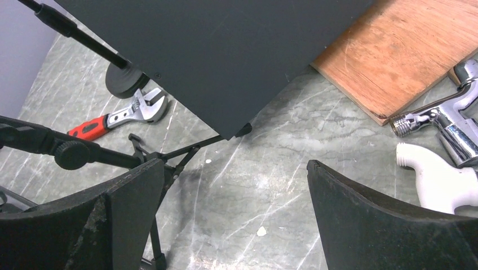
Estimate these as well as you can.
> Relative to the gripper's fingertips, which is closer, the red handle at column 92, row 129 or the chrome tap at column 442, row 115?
chrome tap
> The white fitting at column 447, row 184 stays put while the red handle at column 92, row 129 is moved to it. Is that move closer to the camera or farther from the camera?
closer
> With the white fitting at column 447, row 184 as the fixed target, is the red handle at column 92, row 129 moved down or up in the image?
down
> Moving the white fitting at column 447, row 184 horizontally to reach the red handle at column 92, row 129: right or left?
left
